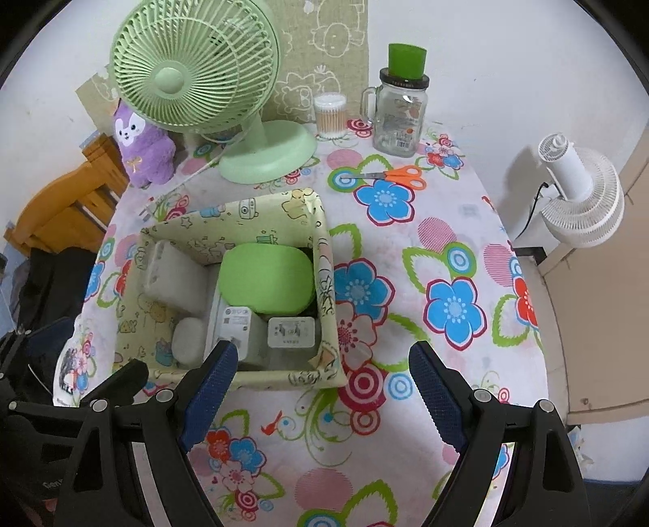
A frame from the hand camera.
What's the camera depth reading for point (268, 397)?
Roughly 9.1 in from the viewpoint.
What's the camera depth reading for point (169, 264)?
Roughly 8.5 in from the viewpoint.
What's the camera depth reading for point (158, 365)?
Roughly 8.2 in from the viewpoint.
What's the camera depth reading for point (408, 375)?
Roughly 9.0 in from the viewpoint.
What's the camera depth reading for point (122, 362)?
Roughly 6.3 in from the viewpoint.
